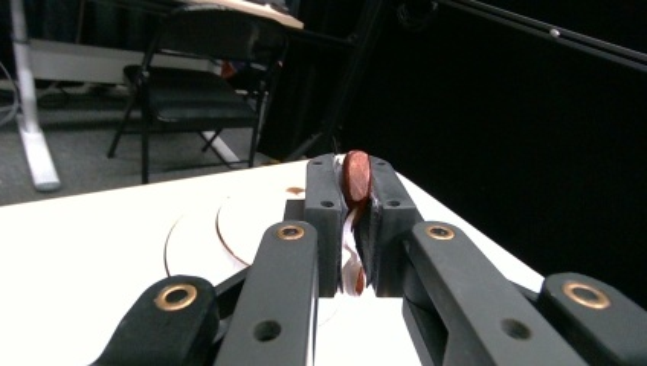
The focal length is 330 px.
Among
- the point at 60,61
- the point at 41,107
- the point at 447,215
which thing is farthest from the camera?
the point at 41,107

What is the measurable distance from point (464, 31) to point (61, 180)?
151.0 centimetres

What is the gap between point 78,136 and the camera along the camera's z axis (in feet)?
4.61

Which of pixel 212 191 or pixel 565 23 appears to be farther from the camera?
pixel 565 23

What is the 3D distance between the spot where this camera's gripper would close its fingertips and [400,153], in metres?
1.28

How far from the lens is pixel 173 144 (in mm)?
1576

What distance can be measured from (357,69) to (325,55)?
0.15m

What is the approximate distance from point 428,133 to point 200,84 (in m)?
0.89

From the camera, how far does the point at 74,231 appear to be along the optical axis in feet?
1.10

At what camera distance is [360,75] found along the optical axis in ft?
4.52

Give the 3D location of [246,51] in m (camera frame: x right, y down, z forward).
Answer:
(-0.259, -0.444, 1.109)

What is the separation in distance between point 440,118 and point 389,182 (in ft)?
4.00

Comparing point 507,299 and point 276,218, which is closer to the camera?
point 507,299

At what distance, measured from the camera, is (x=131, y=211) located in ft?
1.25

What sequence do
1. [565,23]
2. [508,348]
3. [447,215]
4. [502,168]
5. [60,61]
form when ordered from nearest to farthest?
[508,348] → [447,215] → [565,23] → [502,168] → [60,61]

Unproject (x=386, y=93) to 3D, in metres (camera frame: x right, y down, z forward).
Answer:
(0.260, -0.368, 1.360)

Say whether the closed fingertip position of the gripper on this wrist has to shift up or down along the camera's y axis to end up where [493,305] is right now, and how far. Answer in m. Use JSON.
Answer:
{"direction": "down", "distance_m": 0.018}

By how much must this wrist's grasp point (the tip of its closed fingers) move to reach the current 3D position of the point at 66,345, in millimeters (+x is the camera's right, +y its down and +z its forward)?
(-191, 112, 120)

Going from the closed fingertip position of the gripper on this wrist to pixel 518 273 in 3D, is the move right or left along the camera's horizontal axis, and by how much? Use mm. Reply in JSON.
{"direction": "right", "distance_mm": 298}

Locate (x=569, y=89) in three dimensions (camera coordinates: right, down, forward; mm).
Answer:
(705, -269, 939)

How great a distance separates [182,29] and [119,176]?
2.263 feet

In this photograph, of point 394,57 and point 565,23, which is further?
point 394,57

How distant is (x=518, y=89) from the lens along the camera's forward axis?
1031 millimetres

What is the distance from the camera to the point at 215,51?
104.0 centimetres

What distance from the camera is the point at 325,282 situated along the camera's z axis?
85 millimetres

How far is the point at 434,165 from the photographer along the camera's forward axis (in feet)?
4.12

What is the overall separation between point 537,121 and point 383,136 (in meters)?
0.56
